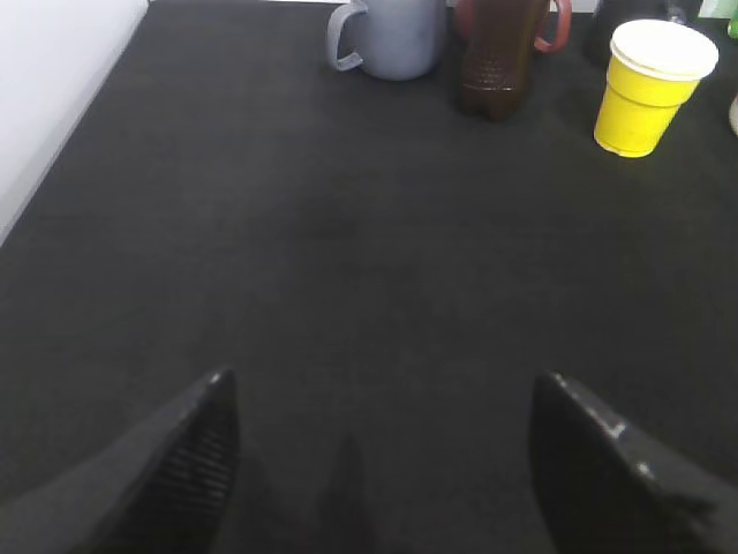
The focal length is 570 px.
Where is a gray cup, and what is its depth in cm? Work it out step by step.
Pixel: (398, 35)
Edge pixels: (326, 40), (443, 40)
Span in pixels = 443 − 326 = 117 px
Real span ≈ 9.8 cm
Depth = focal length × real span ÷ span in pixels = 570 × 9.8 ÷ 117 = 47.7 cm
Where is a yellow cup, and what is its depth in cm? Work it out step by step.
Pixel: (662, 58)
Edge pixels: (644, 155), (669, 22)
Span in pixels = √((669 − 644)² + (155 − 22)²) = 135 px
Real span ≈ 9.9 cm
Depth = focal length × real span ÷ span in pixels = 570 × 9.9 ÷ 135 = 41.8 cm
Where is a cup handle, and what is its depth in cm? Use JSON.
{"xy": [337, 25], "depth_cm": 47.1}
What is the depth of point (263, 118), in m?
0.475
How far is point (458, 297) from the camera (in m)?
0.357
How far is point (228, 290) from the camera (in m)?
0.358
